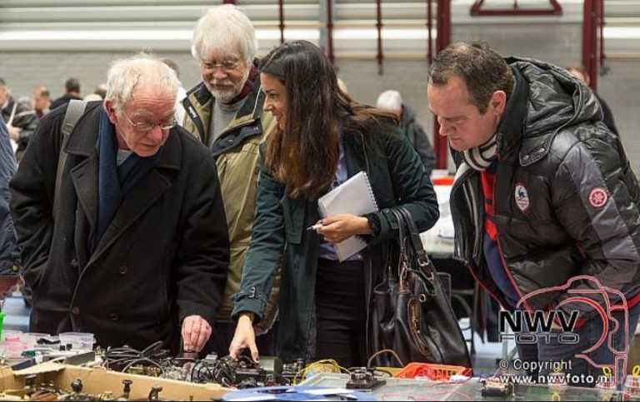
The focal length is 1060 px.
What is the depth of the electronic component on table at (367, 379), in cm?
230.9
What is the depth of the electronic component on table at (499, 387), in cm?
218.6
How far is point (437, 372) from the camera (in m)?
2.55
